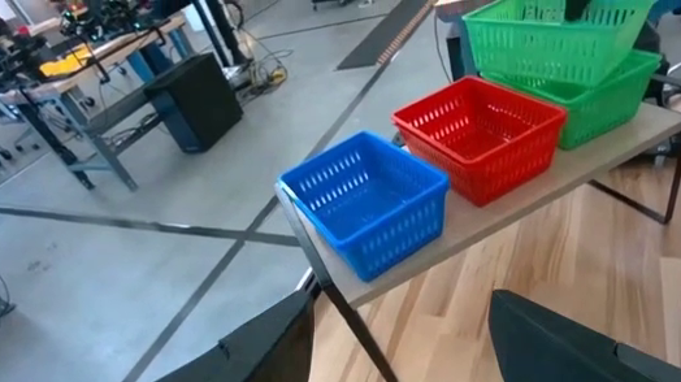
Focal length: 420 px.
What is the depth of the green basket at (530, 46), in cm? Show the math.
Actual size ≈ 16.2 cm
Opposite edges: (471, 42), (633, 42)
Size in the image = 633 - 471 = 162 px
Distance from the camera = focal length * actual size / size in the image = 420 * 16.2 / 162 = 42.0 cm
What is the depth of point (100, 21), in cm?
329.6
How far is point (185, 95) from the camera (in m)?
3.161
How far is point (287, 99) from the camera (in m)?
3.748
